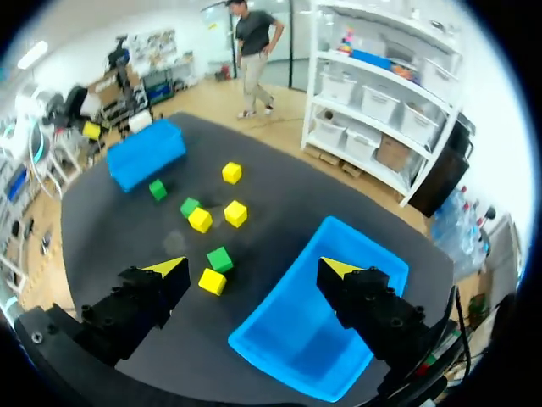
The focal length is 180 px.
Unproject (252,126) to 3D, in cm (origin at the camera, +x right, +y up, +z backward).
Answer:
(-8.4, 80.8, -192.5)

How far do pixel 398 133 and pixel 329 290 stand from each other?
135.5cm

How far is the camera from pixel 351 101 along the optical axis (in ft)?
3.69

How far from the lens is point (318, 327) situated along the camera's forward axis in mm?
205

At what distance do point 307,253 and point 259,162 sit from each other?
277mm

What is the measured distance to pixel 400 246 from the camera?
282 millimetres

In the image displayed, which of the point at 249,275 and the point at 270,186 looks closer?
the point at 249,275

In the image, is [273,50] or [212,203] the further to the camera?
[273,50]

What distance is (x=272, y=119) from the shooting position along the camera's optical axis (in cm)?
202.3

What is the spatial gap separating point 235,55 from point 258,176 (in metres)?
3.89

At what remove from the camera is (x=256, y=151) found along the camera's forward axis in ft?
1.53

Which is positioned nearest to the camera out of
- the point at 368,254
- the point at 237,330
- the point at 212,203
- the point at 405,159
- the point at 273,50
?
the point at 237,330

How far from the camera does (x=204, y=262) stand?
0.28 meters

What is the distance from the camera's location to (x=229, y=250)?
295 mm

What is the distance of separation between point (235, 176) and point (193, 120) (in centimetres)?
38.4

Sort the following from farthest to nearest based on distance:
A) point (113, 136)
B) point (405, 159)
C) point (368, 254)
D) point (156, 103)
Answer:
point (156, 103), point (113, 136), point (405, 159), point (368, 254)

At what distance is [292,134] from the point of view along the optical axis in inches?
71.59

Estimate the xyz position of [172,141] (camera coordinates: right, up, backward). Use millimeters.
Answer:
(-233, 151, -419)

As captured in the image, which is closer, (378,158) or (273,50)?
(378,158)

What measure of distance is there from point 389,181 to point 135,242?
1590mm

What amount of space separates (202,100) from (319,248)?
3024 mm

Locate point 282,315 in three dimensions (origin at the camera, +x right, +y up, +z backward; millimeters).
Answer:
(33, -173, -222)

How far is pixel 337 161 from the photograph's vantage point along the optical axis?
4.894ft
